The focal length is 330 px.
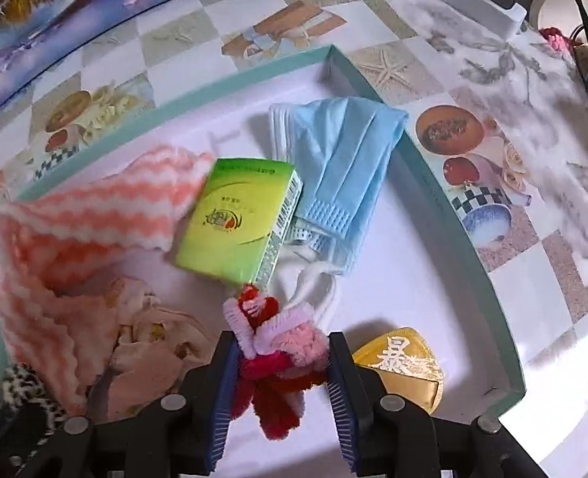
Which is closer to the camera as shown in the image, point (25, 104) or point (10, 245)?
point (10, 245)

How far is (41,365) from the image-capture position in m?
0.133

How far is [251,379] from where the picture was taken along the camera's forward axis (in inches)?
4.10

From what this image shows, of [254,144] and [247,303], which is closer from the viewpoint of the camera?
[247,303]

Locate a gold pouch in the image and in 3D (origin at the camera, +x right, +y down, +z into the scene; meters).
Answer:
(400, 364), at (0.051, 0.059, 0.143)

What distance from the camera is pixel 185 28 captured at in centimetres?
24.6

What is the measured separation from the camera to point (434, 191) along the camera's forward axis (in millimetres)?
162

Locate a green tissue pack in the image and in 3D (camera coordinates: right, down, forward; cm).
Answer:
(240, 214), at (-2.6, -1.2, 15.6)

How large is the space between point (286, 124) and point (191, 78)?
0.348 ft

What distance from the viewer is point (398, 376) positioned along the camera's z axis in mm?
141

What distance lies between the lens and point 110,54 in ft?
0.812

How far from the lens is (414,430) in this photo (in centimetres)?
6.4

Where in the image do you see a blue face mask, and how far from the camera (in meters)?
(341,166), 0.159 meters

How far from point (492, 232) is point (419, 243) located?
54 millimetres

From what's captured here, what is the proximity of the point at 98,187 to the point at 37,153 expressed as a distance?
153mm

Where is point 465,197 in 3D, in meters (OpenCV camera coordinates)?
(0.108, -0.027, 0.186)

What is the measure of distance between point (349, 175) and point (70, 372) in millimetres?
176

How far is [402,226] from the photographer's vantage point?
0.180 m

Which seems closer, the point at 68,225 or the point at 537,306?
the point at 68,225

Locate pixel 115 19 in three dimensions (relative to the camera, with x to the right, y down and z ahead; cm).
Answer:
(-18.7, -24.1, 25.7)
